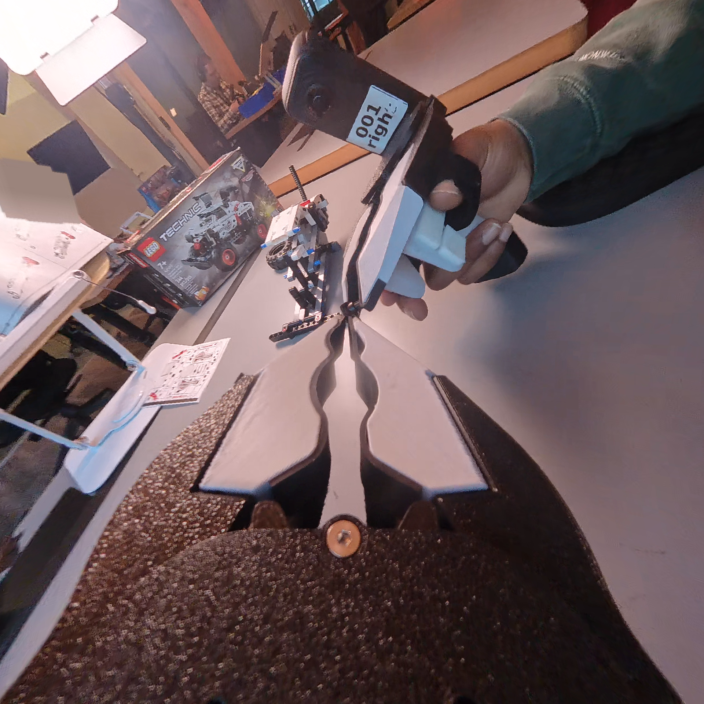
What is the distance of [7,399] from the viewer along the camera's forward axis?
65.56 inches

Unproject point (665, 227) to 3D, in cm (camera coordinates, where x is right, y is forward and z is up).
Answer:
(22.8, 21.5, 9.0)

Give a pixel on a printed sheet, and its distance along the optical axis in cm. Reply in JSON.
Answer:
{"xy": [183, 371], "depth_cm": 43.8}

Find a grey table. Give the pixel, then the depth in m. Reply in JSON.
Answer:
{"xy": [552, 381], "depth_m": 0.192}

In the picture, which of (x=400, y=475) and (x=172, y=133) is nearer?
(x=400, y=475)

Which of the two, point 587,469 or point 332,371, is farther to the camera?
point 587,469

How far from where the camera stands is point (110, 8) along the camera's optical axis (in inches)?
19.24

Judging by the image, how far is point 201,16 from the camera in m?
2.997

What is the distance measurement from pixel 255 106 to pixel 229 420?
138.31 inches

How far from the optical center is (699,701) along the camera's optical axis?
10.6 centimetres

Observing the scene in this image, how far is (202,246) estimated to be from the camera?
53.6 centimetres

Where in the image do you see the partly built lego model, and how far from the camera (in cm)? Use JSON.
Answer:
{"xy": [304, 247], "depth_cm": 35.8}

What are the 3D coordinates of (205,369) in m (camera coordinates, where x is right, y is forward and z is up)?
(-0.205, 0.414, -0.025)

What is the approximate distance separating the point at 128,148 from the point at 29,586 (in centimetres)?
492.6

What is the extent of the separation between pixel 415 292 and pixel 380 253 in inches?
2.53

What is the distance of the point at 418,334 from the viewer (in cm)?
27.0

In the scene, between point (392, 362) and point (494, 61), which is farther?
point (494, 61)

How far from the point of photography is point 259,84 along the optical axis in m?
2.828

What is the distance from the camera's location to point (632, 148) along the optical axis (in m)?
0.248

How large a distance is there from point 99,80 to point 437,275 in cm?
75.3
